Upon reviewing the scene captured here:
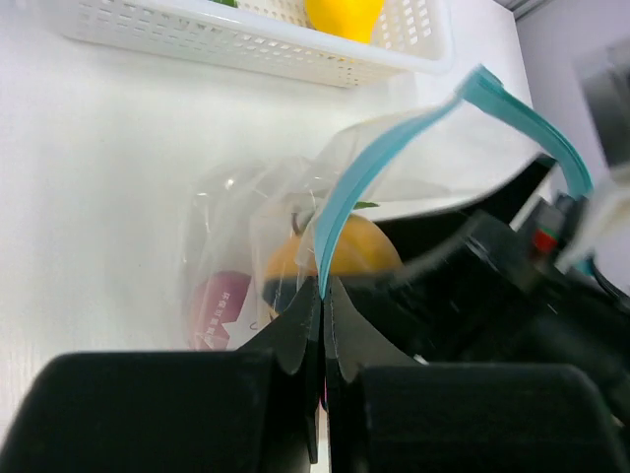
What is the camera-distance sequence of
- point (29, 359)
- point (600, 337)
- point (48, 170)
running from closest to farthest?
point (600, 337)
point (29, 359)
point (48, 170)

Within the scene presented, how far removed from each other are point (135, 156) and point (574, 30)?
2.358 feet

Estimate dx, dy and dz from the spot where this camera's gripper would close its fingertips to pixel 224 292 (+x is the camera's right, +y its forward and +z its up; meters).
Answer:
(-0.067, 0.119, -0.019)

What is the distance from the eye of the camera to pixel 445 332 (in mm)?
133

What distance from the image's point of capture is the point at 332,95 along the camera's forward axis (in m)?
0.396

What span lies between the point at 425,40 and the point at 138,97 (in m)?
0.262

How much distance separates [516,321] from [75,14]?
29.0cm

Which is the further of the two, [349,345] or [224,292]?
[224,292]

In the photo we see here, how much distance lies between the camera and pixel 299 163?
35.6cm

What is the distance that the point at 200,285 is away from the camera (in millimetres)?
286

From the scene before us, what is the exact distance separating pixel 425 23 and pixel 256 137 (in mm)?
198

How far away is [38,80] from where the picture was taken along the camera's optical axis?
0.253 metres

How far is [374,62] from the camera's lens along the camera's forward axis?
0.294 meters

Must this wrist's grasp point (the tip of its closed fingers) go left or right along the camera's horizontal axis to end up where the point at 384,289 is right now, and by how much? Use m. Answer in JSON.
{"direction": "right", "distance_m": 0.022}

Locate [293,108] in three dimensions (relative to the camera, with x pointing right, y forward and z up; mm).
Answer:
(-25, 366, 122)

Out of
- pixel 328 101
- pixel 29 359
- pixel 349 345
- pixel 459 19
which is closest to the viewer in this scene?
pixel 349 345

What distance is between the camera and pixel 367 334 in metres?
0.089

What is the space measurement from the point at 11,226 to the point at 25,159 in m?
0.044

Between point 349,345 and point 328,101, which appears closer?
point 349,345

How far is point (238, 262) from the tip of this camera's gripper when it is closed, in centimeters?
16.1

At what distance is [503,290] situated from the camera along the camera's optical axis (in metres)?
0.126

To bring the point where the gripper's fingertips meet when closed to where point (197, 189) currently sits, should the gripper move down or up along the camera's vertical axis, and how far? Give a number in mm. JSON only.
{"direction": "up", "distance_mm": 56}

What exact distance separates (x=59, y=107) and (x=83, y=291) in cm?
12.5

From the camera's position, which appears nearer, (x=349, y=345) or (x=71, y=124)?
(x=349, y=345)

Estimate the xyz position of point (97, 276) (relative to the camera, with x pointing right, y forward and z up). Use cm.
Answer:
(-14.6, 25.1, -2.6)

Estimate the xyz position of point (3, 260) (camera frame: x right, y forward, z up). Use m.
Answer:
(-0.188, 0.225, -0.014)

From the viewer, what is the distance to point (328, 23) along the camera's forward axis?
35.9cm
